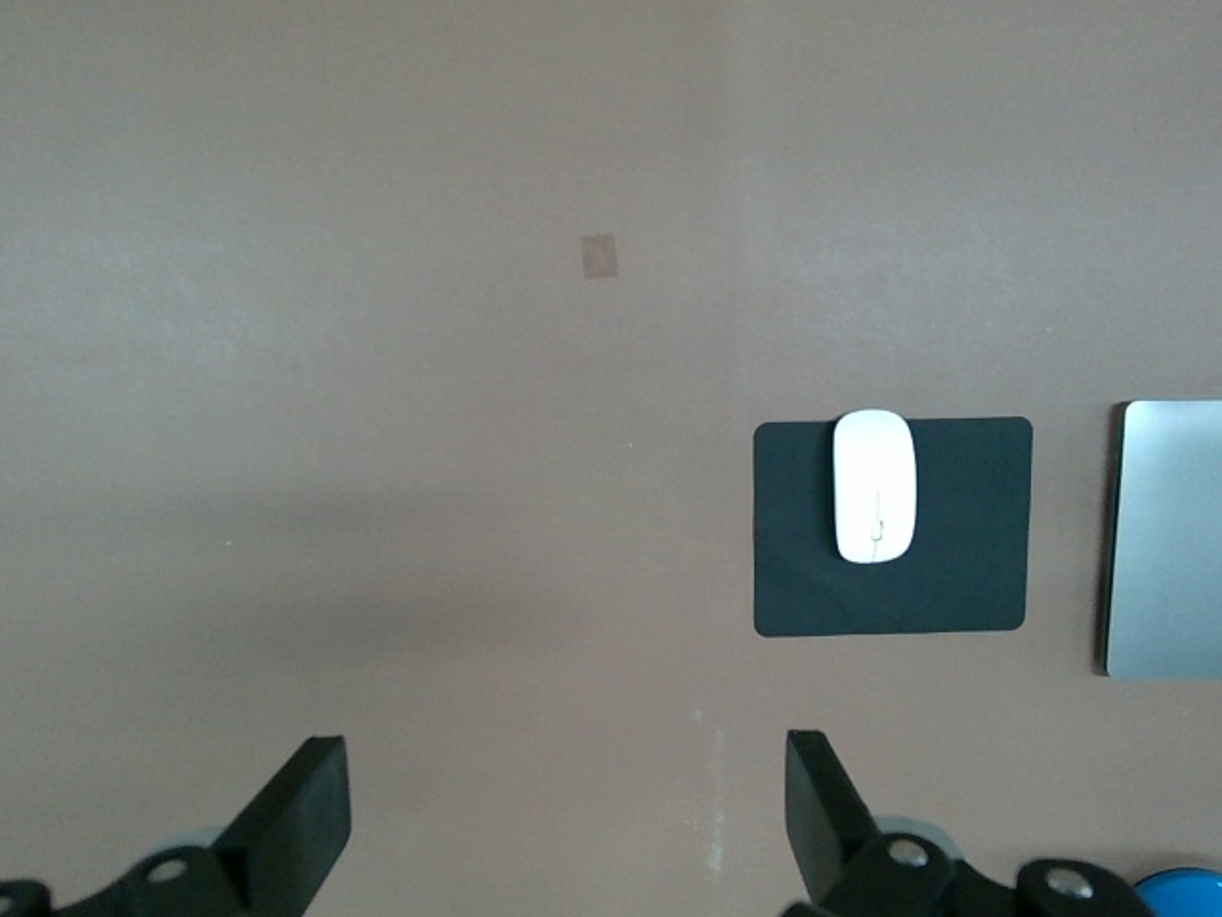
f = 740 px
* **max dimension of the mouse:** 111 mm.
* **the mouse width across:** 58 mm.
